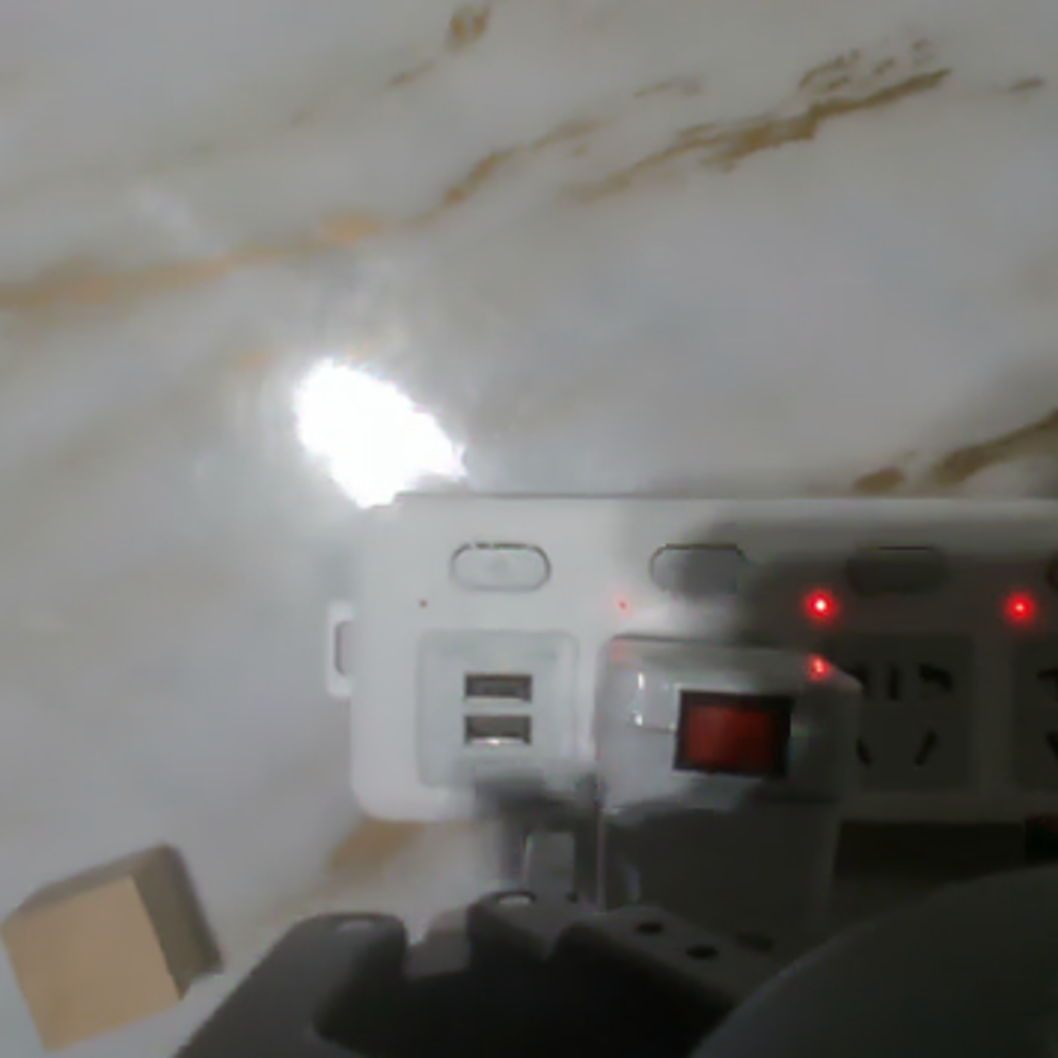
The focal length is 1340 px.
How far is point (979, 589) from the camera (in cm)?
28.3
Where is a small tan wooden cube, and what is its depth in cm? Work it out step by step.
Pixel: (108, 934)
Endpoints: (17, 981), (198, 912)
Apparent size = √((198 - 17)² + (981 - 912)²) = 194 px
Physical size ≈ 4.0 cm
Distance = focal length · physical size / apparent size = 1340 · 4.0 / 194 = 27.6 cm
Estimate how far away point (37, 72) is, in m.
0.302
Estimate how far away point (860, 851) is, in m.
0.315
